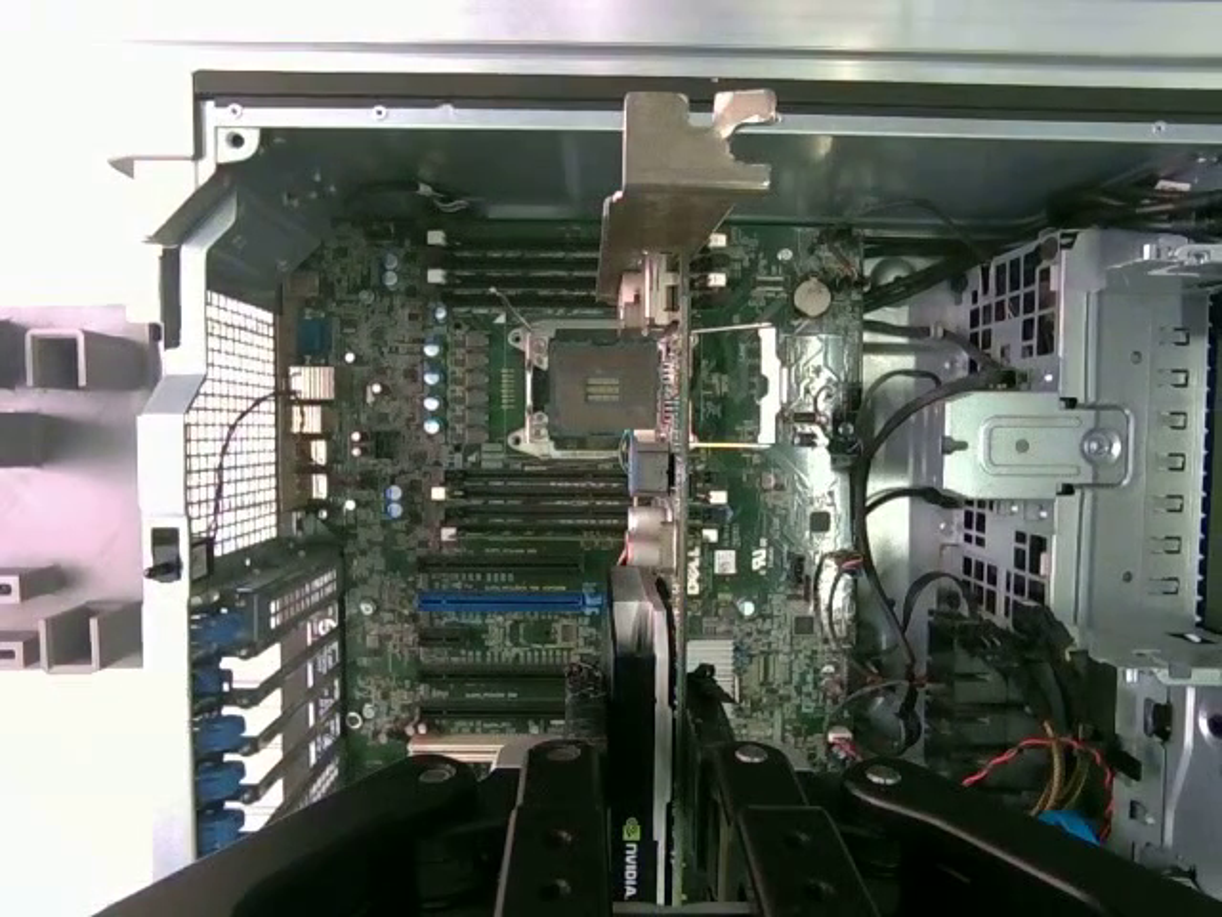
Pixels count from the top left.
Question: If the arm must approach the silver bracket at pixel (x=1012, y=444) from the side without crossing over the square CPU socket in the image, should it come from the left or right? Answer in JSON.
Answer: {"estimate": "right"}

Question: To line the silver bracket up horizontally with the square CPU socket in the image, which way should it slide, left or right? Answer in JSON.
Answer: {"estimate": "left"}

